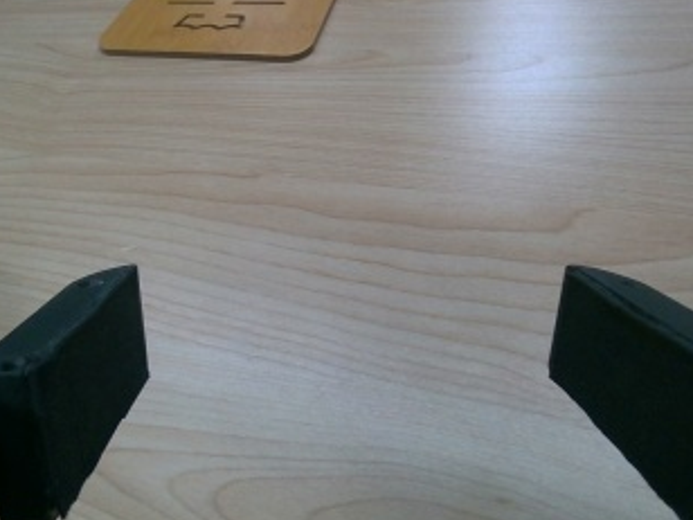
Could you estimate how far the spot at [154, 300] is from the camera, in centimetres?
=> That's 18.8 cm.
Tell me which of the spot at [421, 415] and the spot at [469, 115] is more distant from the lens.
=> Probably the spot at [469, 115].
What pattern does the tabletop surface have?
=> Light wood grain with wavy lines
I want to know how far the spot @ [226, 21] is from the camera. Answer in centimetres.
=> That's 29.2 cm.
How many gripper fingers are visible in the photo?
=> There are two gripper fingers visible.
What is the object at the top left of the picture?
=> It is a flat, orange-brown, wood-like piece with rounded corners and dark cut-out or engraved marks.
